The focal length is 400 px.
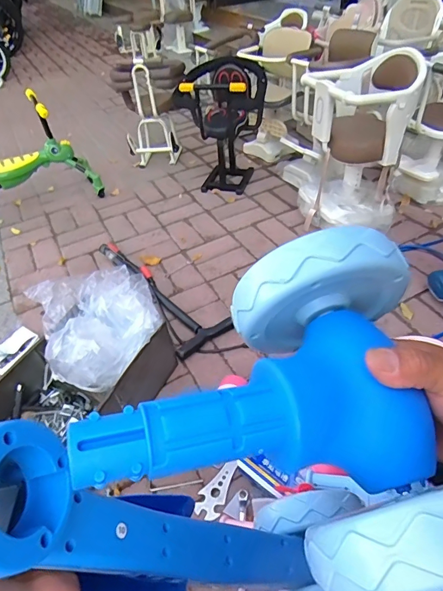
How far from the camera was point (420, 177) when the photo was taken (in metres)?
1.47

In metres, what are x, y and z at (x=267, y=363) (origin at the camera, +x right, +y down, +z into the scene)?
(0.031, 0.046, 0.273)

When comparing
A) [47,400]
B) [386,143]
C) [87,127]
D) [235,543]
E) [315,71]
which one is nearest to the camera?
[235,543]

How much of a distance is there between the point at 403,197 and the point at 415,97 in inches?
18.67

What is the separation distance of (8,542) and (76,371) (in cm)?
65.7

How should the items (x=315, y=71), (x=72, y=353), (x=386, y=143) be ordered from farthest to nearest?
(x=315, y=71), (x=386, y=143), (x=72, y=353)

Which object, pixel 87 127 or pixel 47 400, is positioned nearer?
pixel 47 400

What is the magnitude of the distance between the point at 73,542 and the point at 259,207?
145.8 cm

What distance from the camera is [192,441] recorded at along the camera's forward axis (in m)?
0.24

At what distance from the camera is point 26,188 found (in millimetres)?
1818

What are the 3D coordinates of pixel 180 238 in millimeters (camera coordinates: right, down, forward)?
(-154, -212, 1483)

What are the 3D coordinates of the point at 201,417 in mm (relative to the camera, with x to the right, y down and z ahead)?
(-12, 75, 242)

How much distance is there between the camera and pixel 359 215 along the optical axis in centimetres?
136.0

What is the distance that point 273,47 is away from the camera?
173.0 cm

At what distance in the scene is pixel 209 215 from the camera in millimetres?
1579

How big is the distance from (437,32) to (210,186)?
102.4 centimetres

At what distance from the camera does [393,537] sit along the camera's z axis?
7.83 inches

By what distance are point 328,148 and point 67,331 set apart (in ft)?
3.21

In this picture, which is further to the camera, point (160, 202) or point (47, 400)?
point (160, 202)

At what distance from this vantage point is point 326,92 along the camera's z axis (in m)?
1.17

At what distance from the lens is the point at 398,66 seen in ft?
4.11

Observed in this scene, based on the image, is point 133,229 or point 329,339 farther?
point 133,229

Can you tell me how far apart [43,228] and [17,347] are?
0.64 meters
